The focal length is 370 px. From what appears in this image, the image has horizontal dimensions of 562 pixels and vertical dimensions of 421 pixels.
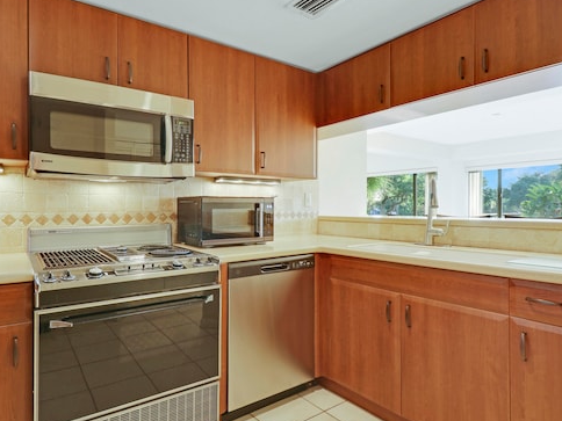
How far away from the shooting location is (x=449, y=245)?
2375 millimetres

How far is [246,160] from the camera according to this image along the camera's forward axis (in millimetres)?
2483

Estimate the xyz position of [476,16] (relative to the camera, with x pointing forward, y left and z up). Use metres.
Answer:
(1.97, -1.01, 1.01)

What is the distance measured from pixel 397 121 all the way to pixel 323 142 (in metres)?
0.72

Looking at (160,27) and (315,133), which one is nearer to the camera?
(160,27)

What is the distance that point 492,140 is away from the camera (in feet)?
24.3

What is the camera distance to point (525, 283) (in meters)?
1.52

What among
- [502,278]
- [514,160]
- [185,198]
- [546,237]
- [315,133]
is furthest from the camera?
[514,160]

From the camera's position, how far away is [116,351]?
5.14ft

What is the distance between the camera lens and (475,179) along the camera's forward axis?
815cm

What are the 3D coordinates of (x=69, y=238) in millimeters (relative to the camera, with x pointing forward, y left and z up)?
(2035, 1230, -161)

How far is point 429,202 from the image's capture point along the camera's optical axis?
7.85ft

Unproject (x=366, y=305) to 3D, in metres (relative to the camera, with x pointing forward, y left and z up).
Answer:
(2.10, -0.48, -0.54)

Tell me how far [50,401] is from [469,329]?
180 cm

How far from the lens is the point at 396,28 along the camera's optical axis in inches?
87.9

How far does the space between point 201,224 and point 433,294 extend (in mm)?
1330

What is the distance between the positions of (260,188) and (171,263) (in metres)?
1.29

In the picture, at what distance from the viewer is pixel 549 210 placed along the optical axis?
291 inches

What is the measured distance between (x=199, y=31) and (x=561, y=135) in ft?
22.5

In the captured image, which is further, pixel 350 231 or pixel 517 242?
pixel 350 231

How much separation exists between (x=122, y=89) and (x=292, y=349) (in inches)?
69.4

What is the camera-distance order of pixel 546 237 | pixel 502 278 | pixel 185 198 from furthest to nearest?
pixel 185 198 > pixel 546 237 > pixel 502 278
